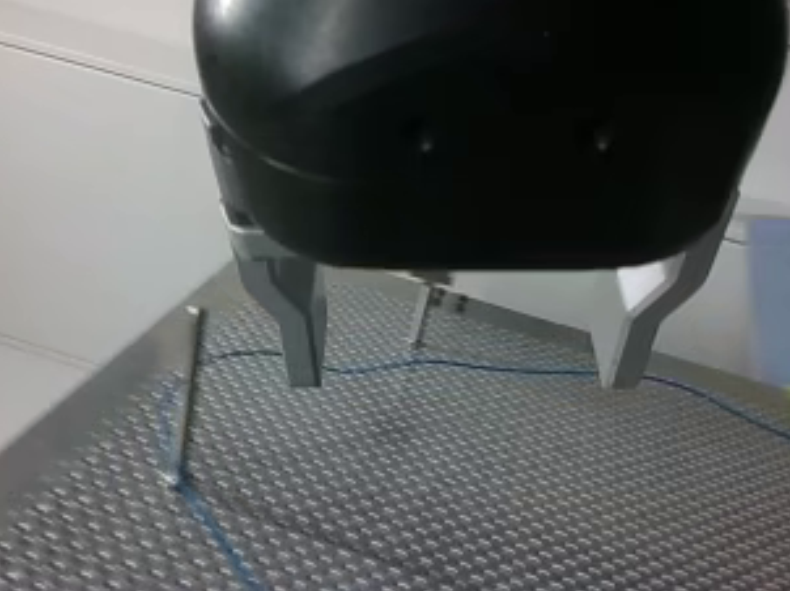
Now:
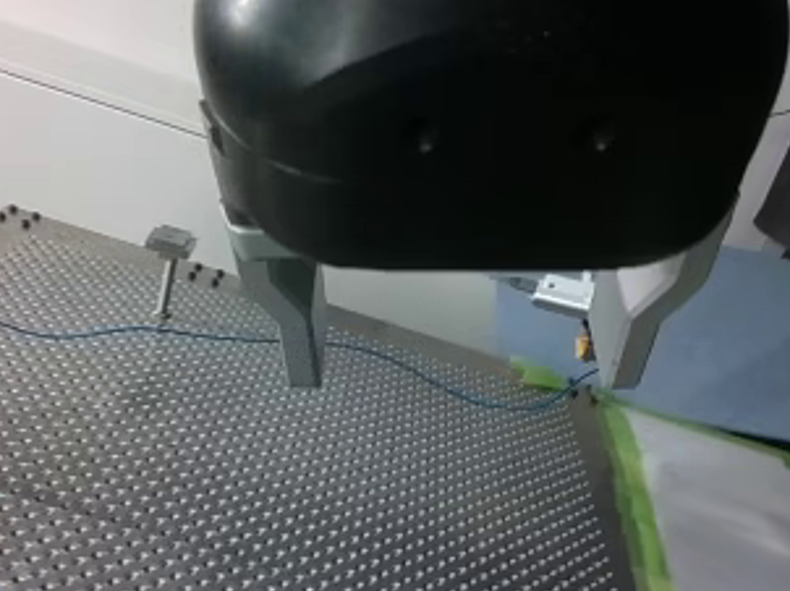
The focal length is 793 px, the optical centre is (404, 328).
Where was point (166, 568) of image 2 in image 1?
out of view
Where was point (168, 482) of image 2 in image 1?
[450, 525]
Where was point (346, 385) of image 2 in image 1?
[612, 419]
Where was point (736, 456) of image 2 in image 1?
out of view
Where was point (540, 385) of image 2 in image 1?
out of view
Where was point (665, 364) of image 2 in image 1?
out of view
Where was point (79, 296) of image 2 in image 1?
[335, 325]
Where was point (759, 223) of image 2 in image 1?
out of view
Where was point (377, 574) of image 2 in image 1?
out of view
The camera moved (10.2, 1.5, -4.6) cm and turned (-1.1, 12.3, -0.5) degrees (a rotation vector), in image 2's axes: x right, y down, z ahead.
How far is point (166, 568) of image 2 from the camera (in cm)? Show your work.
Match in image 1: out of view, so can't triangulate
Depth by eye ≈ 60.6 cm
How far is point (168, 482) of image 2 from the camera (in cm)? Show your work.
Match in image 1: (450, 525)
Lens distortion: small
Without the rotation = (450, 525) rotated by (1.1, -12.3, 0.5) degrees = (277, 511)
Parallax in x = 277 − 168 = 109 px
Pixels from centre = 277 − 404 = -127 px
Depth = (focal length × move right − pixels from centre × move ahead) ÷ parallax = (793 × 10.2 − (-127) × (-4.6)) ÷ 109 = (8088.6 − 584.2) ÷ 109 = 7504.4 ÷ 109 = 68.8 cm
